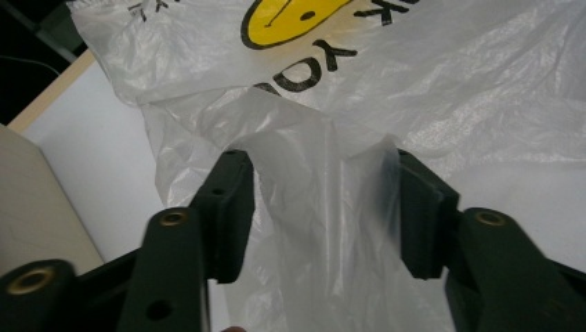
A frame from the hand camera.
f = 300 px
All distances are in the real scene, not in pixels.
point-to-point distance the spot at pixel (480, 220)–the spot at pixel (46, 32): 173 centimeters
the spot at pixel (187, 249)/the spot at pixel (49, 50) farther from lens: the spot at pixel (49, 50)
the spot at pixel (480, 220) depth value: 7 centimeters
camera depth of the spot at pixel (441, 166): 14 centimeters
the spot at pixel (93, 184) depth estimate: 24 centimeters
